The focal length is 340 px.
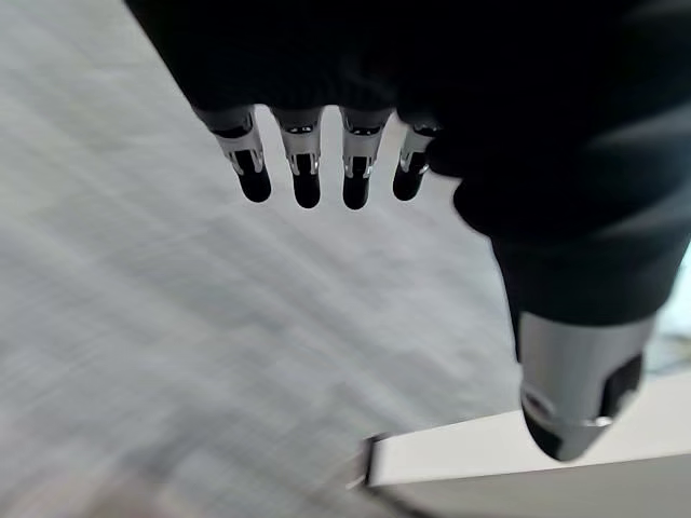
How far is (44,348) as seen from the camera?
536 mm

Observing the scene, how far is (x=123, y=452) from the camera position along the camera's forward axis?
0.524m

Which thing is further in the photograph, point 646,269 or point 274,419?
point 274,419

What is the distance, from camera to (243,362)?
0.684 meters

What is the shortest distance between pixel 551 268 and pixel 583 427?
2.20 inches

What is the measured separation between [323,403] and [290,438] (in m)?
0.101

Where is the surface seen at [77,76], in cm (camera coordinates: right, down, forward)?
(-68.8, -50.6, 83.9)

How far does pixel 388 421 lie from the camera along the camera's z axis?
2.633ft

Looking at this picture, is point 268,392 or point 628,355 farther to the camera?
point 268,392

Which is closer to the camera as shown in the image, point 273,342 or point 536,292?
point 536,292

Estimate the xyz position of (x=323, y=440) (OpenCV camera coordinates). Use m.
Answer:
(-0.061, 0.337, 0.701)

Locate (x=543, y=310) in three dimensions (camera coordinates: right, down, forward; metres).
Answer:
(0.046, 0.008, 0.081)

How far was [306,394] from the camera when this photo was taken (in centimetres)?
72.4

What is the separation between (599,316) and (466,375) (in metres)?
1.006

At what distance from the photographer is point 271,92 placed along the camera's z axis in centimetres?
8.4

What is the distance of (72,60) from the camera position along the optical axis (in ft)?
2.775

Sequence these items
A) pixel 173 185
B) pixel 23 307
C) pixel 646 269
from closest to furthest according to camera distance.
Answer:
1. pixel 646 269
2. pixel 23 307
3. pixel 173 185

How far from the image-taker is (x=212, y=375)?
0.642m

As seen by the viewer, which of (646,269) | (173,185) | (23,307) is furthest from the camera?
(173,185)

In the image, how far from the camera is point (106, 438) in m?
0.521

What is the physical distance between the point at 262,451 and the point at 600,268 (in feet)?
2.239

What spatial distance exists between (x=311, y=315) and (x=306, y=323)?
0.025 meters

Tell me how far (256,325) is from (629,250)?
2.398 feet
